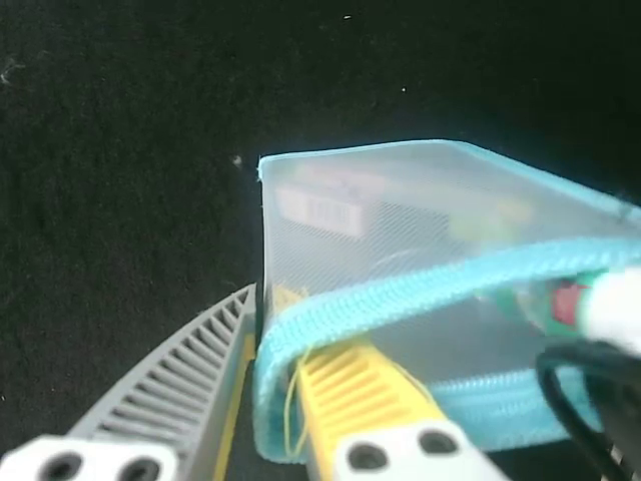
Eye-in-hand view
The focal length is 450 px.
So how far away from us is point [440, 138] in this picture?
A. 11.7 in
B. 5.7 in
A
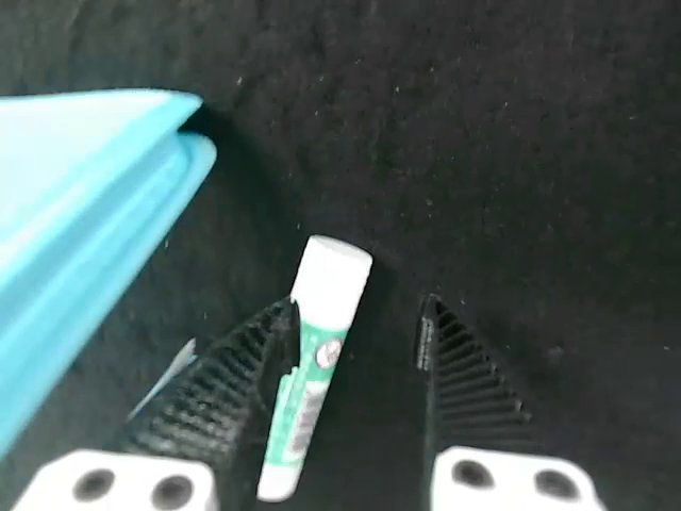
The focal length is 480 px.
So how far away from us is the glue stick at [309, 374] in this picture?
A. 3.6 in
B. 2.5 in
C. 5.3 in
C
